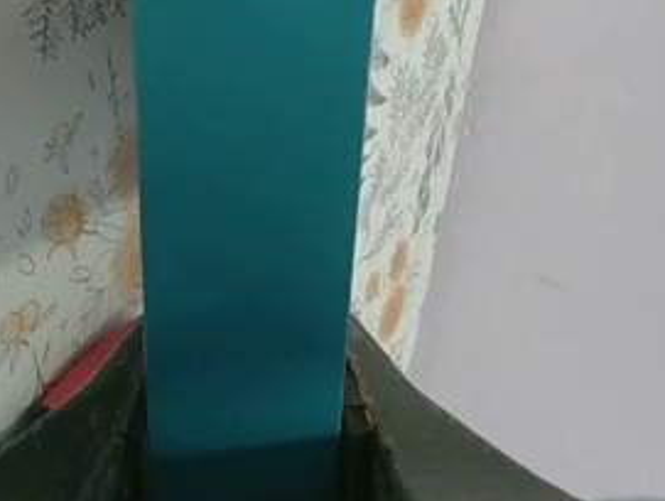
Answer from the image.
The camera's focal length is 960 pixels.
Which one is less deep in the scene, the surface at (305, 372) or the surface at (504, 318)? surface at (305, 372)
Which one is less deep in the scene, the surface at (381, 448) or the surface at (656, 212)? surface at (381, 448)
Which one is less deep in the scene, the surface at (249, 131) or the surface at (644, 438)? surface at (249, 131)
Say the depth of the surface at (442, 372). In mm, please. A rough figure will do. 730
Report the point-to-point distance between the surface at (656, 212) and the surface at (442, 372). In mm, please. A rough figure will do. 197
